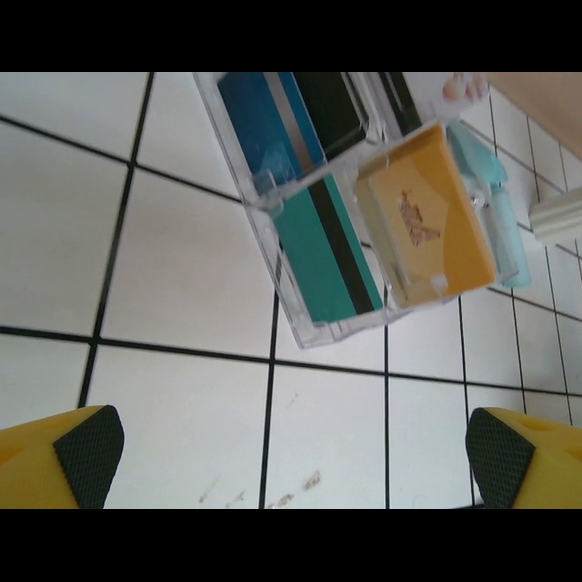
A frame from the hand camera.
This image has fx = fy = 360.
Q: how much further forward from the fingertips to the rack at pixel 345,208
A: 5.5 inches
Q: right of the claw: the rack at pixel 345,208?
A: yes
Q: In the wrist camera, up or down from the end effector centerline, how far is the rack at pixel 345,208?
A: up: 0.9 inches
